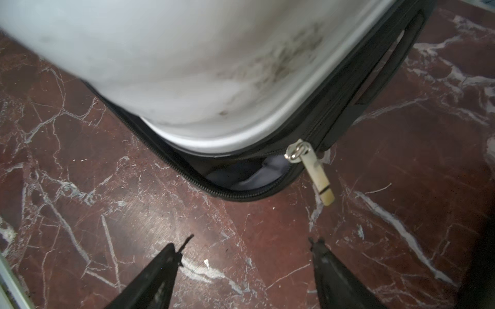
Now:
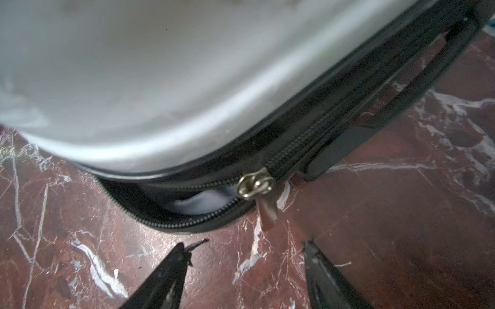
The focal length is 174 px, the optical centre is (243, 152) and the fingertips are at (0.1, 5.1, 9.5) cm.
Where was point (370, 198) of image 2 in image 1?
[391, 133]
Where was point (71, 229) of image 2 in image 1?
[146, 244]
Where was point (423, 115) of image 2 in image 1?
[409, 62]
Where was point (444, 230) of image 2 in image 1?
[445, 139]
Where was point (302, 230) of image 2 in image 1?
[349, 172]
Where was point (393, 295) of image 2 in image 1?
[425, 194]
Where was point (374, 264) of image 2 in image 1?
[407, 178]
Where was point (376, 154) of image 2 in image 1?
[385, 100]
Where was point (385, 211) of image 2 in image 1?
[403, 139]
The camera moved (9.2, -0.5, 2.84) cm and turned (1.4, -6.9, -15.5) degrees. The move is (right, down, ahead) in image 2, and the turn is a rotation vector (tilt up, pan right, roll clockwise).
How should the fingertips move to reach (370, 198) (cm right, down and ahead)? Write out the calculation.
Same point in image 1: (391, 133)
Lens distortion: small
Corrected for the turn = (391, 133) rotated by (-1.4, 6.9, 15.5) degrees = (430, 183)
Disparity in x = 430 − 370 = 60 px
Pixels from centre = 430 − 243 = 187 px
Depth = (focal length × move right − pixels from centre × move ahead) ÷ disparity = (174 × 9.2 − 187 × 2.84) ÷ 60 = (1600.8 − 531.08) ÷ 60 = 1069.72 ÷ 60 = 17.8 cm
Right of the camera ≈ 13.1 cm
Down from the camera ≈ 4.4 cm
Offset = (right, down, depth) − fingertips = (13.1, 4.4, 17.8) − (0.1, 5.1, 9.5) = (13.0, -0.7, 8.3) cm
Between the fingers? no
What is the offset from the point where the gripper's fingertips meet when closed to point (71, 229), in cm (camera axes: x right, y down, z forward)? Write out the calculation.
Same point in image 1: (146, 244)
Lens distortion: small
Corrected for the turn = (146, 244) rotated by (-1.4, 6.9, 15.5) degrees = (151, 218)
Disparity in x = 151 − 71 = 80 px
Pixels from centre = 151 − 243 = -92 px
Depth = (focal length × move right − pixels from centre × move ahead) ÷ disparity = (174 × 9.2 − (-92) × 2.84) ÷ 80 = (1600.8 − (-261.28)) ÷ 80 = 1862.08 ÷ 80 = 23.3 cm
Right of the camera ≈ -23.1 cm
Down from the camera ≈ 9.6 cm
Offset = (right, down, depth) − fingertips = (-23.1, 9.6, 23.3) − (0.1, 5.1, 9.5) = (-23.2, 4.5, 13.8) cm
Between the fingers? no
